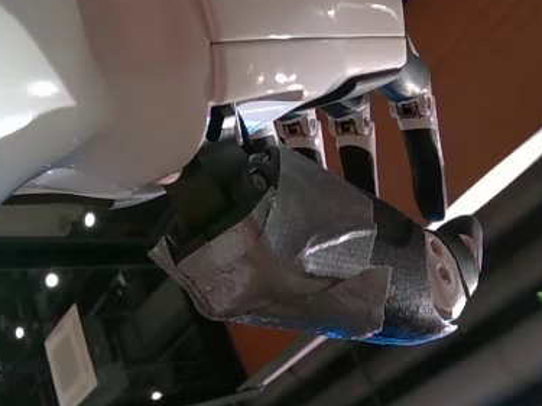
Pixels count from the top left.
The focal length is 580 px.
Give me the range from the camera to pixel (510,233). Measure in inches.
86.0

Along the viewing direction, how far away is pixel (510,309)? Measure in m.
2.129

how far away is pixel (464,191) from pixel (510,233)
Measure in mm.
1836

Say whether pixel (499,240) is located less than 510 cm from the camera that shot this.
Yes.

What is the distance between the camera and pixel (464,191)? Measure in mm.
525

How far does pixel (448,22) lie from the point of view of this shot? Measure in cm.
56.8

